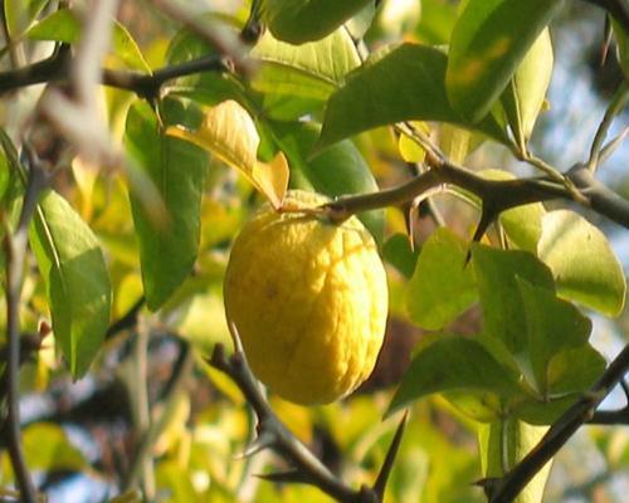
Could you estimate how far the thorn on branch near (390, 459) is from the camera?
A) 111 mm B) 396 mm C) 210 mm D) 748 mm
D

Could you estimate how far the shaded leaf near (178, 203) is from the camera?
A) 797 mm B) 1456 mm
A

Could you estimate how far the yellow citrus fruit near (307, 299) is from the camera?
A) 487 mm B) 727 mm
B

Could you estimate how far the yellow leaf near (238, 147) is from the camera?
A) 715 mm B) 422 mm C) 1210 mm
A

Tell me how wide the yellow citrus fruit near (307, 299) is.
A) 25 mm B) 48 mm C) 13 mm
B

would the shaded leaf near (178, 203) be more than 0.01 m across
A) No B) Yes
B

